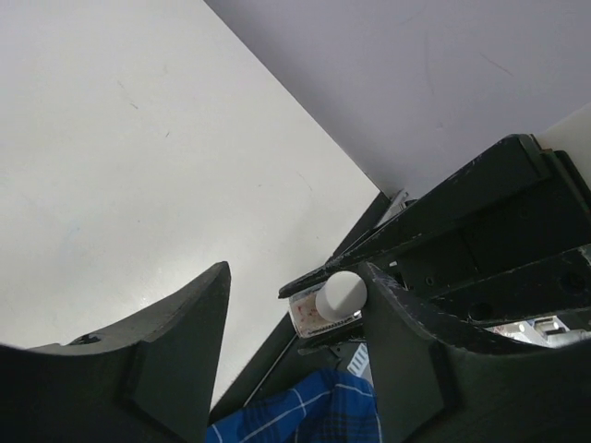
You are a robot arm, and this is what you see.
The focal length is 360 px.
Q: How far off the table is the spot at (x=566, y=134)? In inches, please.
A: approximately 18.7 inches
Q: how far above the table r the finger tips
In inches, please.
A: approximately 15.9 inches
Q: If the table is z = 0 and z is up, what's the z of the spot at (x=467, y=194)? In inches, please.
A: approximately 17.5 inches
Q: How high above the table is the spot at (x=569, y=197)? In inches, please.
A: approximately 18.6 inches
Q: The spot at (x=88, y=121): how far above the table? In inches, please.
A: approximately 0.0 inches
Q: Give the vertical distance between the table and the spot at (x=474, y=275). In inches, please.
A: approximately 16.7 inches
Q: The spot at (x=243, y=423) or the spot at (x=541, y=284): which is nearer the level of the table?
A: the spot at (x=243, y=423)
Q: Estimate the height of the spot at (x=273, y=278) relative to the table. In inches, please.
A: approximately 0.0 inches
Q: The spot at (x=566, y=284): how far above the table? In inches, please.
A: approximately 18.3 inches
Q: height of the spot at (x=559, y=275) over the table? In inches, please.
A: approximately 18.2 inches
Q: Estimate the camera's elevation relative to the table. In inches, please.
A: approximately 20.9 inches
